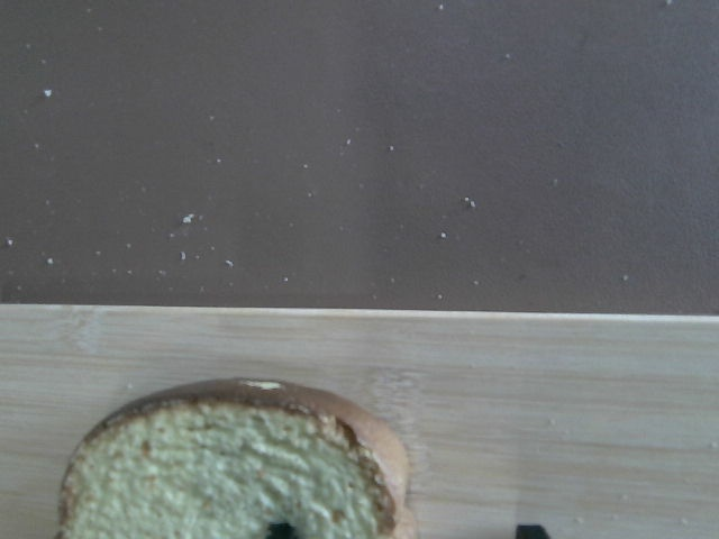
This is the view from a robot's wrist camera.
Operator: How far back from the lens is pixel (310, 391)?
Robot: 157 mm
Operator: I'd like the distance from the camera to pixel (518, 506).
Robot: 148 mm
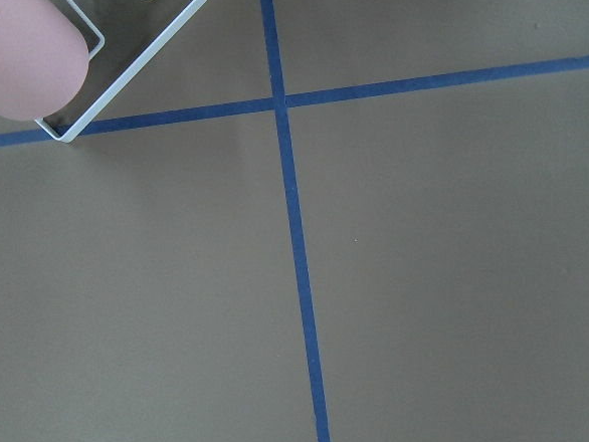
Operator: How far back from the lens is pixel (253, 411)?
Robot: 374 mm
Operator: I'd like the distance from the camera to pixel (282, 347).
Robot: 373 mm
